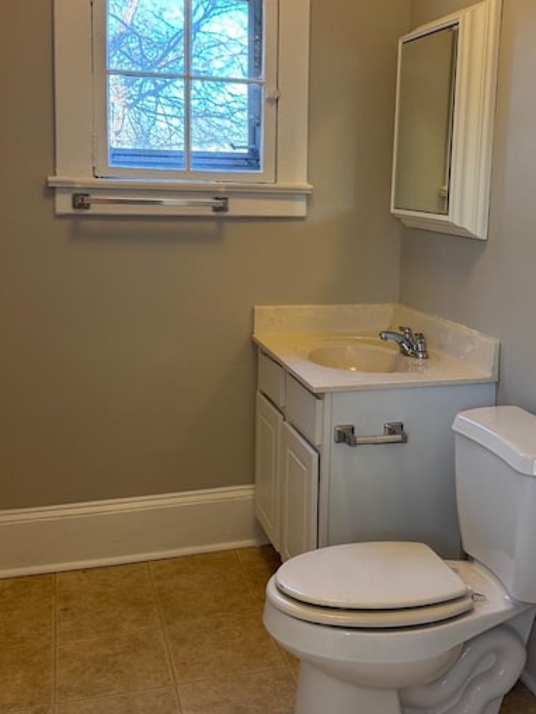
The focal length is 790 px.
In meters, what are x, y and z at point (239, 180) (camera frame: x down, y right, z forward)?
(-0.60, -0.10, 2.66)

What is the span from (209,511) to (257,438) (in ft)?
1.03

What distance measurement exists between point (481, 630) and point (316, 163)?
1621 mm

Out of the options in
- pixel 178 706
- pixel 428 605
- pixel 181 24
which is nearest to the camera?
pixel 428 605

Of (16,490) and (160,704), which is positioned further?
(16,490)

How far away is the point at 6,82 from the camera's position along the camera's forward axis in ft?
8.05

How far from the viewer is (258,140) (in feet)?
8.75

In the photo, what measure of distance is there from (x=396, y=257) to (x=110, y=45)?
1.22 m

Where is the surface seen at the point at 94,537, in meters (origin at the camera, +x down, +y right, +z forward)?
(0.60, -0.58, 2.82)

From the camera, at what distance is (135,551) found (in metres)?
2.86

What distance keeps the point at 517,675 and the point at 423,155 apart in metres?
1.51

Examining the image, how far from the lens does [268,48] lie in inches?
102

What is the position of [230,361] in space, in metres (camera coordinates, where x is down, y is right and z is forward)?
(0.01, -0.13, 2.81)

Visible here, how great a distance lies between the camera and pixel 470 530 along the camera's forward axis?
197 cm

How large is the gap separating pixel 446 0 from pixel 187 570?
206 cm

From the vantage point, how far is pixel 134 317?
8.86ft

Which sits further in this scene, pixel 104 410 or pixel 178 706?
pixel 104 410

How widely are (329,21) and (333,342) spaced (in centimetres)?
111

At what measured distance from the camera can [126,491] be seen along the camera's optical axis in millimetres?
2826

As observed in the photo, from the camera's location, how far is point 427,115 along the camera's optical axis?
244 cm

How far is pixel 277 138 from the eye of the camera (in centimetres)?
266

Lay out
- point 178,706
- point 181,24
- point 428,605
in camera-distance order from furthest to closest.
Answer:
point 181,24 > point 178,706 > point 428,605

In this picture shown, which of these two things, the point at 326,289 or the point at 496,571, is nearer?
the point at 496,571
